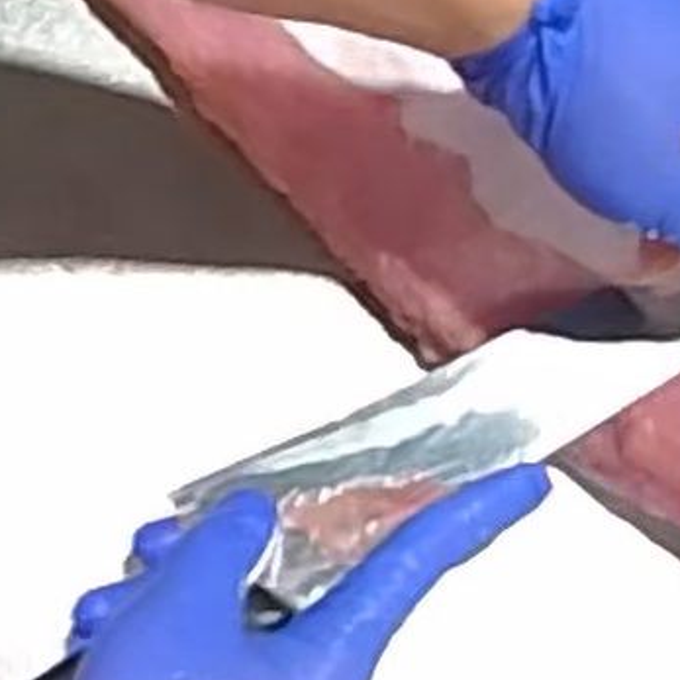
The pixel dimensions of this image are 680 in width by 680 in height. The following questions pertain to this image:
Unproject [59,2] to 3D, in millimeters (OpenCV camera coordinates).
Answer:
(-99, -119, 536)

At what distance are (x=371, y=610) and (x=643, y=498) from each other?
0.344ft

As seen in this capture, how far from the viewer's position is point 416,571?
0.423m

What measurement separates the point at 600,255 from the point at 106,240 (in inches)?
6.79

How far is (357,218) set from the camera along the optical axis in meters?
0.481

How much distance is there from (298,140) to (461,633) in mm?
166

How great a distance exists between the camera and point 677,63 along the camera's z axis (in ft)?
1.222

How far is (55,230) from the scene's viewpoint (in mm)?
524

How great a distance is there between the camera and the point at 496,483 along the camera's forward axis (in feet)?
1.434

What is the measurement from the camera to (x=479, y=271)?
0.470 m

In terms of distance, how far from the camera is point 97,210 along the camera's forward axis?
52.5cm

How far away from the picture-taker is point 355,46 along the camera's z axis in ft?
1.574

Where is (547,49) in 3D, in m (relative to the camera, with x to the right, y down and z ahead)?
(0.048, -0.067, 0.350)

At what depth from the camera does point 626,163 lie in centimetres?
37.2

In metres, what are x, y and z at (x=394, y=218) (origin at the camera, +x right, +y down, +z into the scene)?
(0.017, -0.038, 0.477)

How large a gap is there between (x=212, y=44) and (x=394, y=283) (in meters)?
0.099
